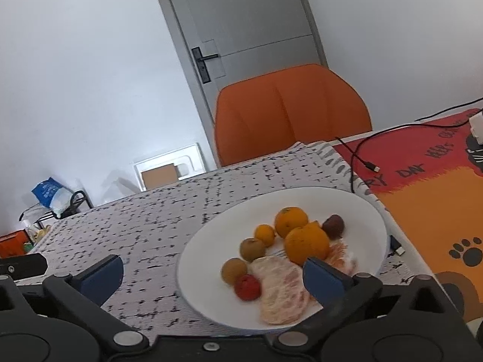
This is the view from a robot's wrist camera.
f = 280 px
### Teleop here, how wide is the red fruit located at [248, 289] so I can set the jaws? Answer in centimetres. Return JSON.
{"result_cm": 2.4}

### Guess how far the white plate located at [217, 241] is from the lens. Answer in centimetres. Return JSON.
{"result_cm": 31.5}

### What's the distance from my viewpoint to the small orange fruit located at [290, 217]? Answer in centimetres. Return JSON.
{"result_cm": 28.9}

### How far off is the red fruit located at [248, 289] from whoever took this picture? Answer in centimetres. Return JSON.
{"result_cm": 23.7}

